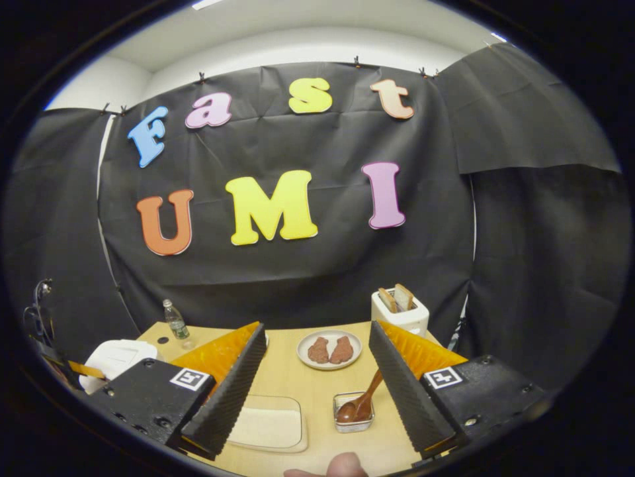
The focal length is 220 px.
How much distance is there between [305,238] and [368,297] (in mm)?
397

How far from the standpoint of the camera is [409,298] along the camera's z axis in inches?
21.89

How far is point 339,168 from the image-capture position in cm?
84.3

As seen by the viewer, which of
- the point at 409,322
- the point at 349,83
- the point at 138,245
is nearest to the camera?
the point at 409,322

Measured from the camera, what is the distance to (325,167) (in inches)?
33.07

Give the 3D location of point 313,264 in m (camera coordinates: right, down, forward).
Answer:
(-0.017, 0.119, 0.849)

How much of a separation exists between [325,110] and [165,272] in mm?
1105

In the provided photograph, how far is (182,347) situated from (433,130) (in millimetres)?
1547

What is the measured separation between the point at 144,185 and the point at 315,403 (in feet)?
3.619

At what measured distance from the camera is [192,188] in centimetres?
76.9

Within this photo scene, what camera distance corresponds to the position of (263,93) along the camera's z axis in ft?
2.536

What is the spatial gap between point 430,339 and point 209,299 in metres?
0.880

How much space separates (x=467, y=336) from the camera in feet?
2.675

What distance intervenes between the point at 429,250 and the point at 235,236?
2.792ft

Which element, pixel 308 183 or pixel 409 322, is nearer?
pixel 409 322

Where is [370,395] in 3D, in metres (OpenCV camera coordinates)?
(0.105, 0.347, 0.296)

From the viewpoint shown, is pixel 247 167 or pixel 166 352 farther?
pixel 247 167

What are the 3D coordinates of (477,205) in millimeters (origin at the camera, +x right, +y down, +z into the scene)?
(782, -189, 808)

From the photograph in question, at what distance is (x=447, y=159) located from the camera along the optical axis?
2.813ft

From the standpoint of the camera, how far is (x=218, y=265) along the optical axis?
813 millimetres

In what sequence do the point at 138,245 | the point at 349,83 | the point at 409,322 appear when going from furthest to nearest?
the point at 349,83
the point at 138,245
the point at 409,322

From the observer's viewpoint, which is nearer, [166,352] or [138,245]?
[166,352]

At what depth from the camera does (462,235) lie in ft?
2.850
